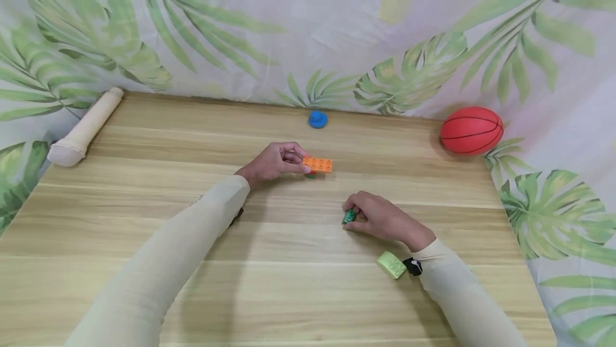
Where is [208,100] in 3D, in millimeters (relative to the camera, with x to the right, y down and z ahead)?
(-293, -215, 617)

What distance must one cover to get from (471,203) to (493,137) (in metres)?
0.174

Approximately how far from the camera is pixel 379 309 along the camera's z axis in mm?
421

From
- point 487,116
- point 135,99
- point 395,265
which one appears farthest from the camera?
point 135,99

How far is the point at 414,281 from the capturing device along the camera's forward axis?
1.490 feet

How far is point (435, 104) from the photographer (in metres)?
0.636

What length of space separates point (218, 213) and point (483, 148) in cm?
59.6

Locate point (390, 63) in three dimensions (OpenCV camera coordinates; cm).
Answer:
(14.7, -25.1, 47.9)

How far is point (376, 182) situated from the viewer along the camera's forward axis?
1.822ft

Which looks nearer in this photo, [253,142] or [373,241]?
[373,241]

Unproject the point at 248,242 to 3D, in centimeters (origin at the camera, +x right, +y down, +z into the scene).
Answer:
(-13.4, 14.5, 44.4)

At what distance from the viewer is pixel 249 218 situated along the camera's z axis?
469 millimetres

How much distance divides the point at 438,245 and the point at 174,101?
2.280 feet

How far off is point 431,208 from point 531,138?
0.908 ft

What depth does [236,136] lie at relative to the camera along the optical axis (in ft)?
1.852

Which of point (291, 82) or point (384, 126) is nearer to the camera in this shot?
point (291, 82)

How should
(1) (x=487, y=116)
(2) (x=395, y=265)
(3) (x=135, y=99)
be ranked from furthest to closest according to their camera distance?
(3) (x=135, y=99), (1) (x=487, y=116), (2) (x=395, y=265)

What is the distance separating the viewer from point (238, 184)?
38.8 cm

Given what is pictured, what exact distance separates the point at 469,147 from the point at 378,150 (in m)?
0.218

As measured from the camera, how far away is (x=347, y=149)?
1.942ft

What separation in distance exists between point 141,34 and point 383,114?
1.848 ft

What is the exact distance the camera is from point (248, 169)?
0.441m

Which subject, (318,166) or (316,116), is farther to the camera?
(316,116)
